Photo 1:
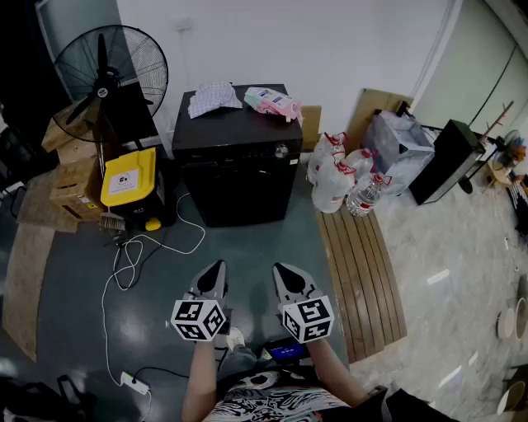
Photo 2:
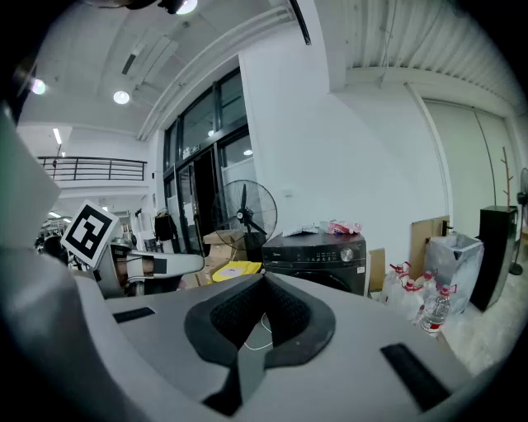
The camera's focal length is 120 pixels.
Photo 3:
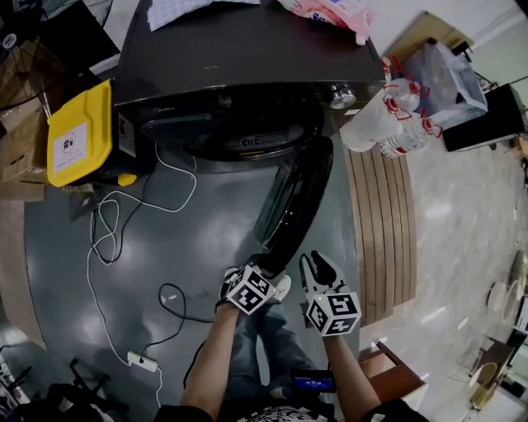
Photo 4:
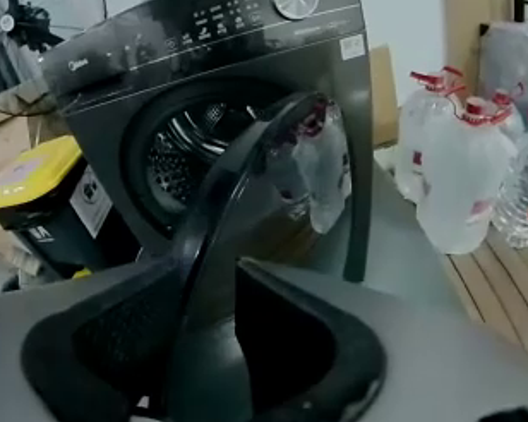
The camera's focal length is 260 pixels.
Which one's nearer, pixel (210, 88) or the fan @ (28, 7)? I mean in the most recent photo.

pixel (210, 88)

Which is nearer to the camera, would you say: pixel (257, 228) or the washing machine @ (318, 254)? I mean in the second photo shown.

washing machine @ (318, 254)

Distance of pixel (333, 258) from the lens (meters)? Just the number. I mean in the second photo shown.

0.56

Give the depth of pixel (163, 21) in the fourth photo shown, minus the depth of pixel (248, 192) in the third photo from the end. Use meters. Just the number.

-1.05

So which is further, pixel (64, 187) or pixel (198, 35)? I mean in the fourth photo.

pixel (64, 187)

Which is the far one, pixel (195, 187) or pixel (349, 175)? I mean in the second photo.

pixel (195, 187)

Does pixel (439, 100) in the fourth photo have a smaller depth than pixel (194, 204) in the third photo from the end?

yes

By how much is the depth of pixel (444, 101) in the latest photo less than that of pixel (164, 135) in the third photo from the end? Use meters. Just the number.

2.43

